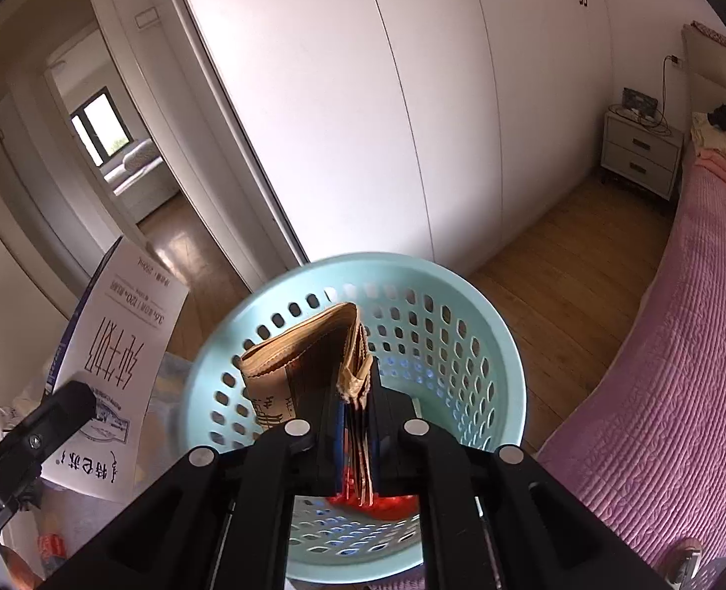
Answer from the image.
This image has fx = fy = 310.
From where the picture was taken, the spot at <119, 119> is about 304.4 cm away.
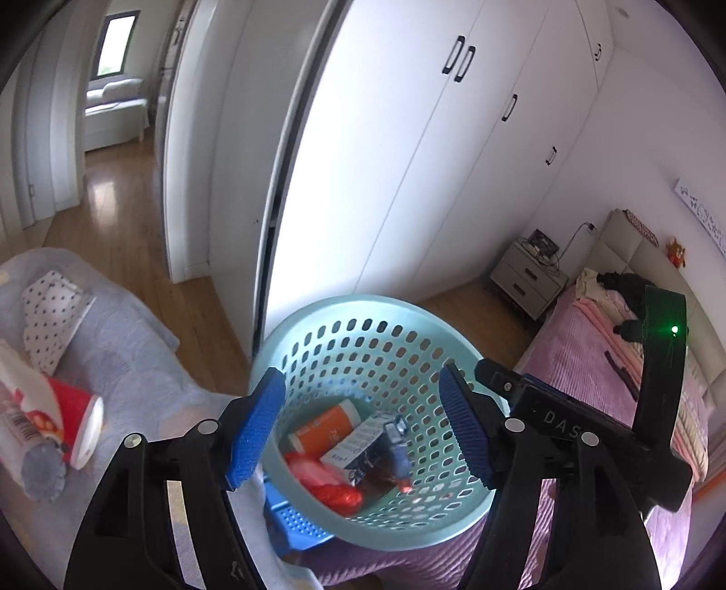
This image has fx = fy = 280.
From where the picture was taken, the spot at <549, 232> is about 174.7 cm away.
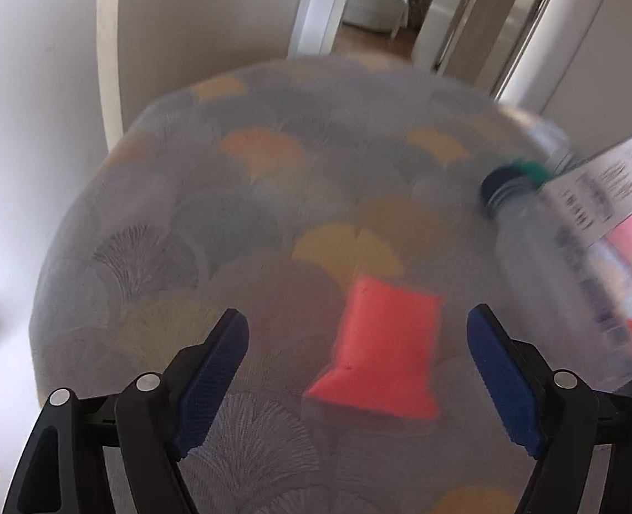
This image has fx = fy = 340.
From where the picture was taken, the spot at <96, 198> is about 16.3 cm away.
